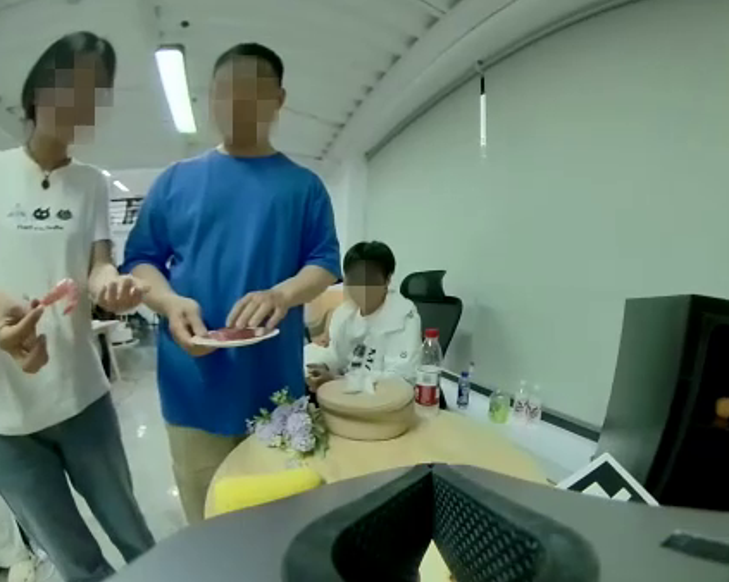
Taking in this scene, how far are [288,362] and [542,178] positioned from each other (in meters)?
1.354

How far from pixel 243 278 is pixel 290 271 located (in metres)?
0.122

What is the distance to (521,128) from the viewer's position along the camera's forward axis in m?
1.178

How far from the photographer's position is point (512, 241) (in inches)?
48.60

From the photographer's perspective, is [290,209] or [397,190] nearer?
[290,209]

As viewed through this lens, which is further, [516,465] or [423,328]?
[423,328]

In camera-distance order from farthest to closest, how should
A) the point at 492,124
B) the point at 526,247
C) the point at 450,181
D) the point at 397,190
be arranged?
the point at 397,190 → the point at 450,181 → the point at 492,124 → the point at 526,247

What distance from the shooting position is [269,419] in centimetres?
48.7

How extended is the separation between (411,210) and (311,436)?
1.998 m

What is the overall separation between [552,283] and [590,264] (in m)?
0.201

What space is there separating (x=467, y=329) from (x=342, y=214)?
216.2 centimetres

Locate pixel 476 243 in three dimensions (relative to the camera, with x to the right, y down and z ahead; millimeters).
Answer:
(654, -301, 1469)

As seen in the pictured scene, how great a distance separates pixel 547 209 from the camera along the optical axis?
1051 millimetres

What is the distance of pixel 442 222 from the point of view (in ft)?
5.833

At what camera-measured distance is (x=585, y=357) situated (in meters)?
0.835

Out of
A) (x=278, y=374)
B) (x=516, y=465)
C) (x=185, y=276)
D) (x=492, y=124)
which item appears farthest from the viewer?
(x=492, y=124)

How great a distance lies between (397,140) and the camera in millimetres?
2425

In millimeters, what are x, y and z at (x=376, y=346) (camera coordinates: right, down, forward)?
(43, 217, 1005)

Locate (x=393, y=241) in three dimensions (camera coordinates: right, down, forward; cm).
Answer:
(25.7, -45.1, 238.8)

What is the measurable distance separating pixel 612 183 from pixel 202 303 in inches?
56.59

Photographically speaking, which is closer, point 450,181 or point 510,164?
point 510,164

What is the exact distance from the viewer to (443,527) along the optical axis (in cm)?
7.2

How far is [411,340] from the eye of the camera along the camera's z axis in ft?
3.153
